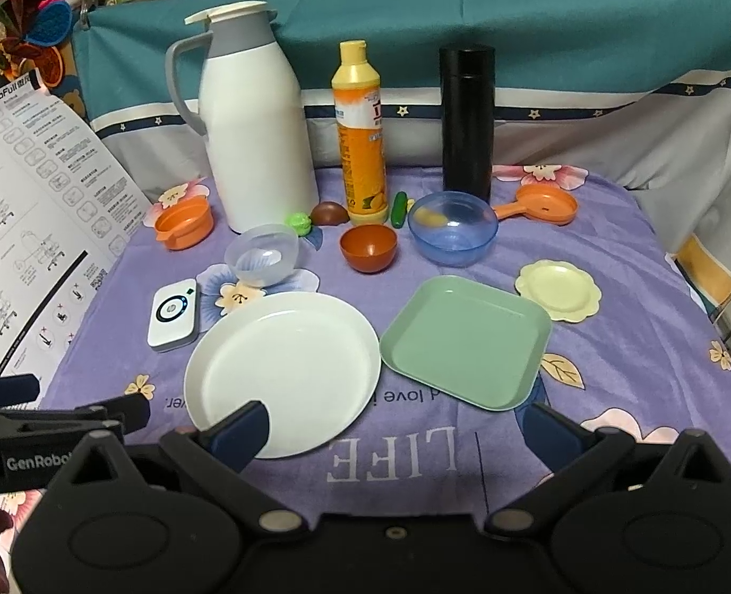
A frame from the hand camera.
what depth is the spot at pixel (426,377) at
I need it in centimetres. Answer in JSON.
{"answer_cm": 34.2}
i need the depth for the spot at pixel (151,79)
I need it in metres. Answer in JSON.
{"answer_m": 0.561}
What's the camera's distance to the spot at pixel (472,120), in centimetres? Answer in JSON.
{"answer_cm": 42.2}
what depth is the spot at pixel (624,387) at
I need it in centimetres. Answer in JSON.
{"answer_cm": 29.9}
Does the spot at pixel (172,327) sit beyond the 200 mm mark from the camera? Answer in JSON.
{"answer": true}
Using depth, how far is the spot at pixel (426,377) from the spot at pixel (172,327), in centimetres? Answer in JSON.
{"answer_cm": 28.2}
